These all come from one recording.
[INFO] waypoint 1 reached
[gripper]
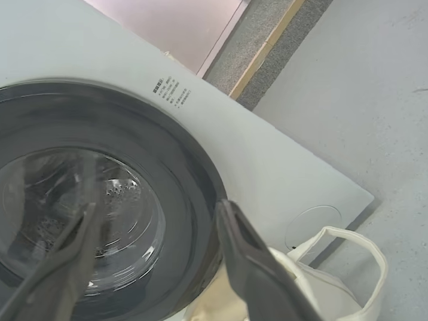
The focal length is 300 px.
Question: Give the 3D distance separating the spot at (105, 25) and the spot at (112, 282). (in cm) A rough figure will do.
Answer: About 44 cm

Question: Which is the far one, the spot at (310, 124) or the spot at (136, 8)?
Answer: The spot at (136, 8)

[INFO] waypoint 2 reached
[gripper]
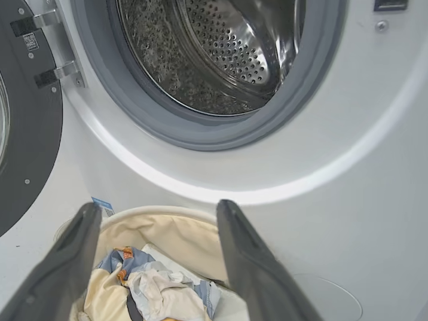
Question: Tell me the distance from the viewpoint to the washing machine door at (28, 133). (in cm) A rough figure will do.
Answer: About 41 cm

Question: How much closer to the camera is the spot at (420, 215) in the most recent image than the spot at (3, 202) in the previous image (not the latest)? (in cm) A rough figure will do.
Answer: 9 cm

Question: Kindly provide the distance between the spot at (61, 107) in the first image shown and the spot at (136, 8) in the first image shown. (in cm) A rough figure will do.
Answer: About 114 cm

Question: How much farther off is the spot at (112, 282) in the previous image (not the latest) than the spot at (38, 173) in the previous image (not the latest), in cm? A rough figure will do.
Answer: About 11 cm

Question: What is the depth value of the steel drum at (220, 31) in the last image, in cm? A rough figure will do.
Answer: About 72 cm

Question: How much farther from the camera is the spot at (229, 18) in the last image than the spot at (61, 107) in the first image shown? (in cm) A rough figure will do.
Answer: 36 cm

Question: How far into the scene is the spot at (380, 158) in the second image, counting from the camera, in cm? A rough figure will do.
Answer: About 30 cm

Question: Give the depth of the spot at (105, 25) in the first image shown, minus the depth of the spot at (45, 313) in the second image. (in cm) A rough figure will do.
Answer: 29 cm

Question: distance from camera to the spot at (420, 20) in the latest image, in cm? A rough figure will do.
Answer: About 25 cm

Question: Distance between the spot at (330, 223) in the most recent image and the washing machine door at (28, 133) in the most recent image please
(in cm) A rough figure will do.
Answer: About 43 cm

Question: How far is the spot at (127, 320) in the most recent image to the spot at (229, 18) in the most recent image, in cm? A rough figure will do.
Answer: About 64 cm

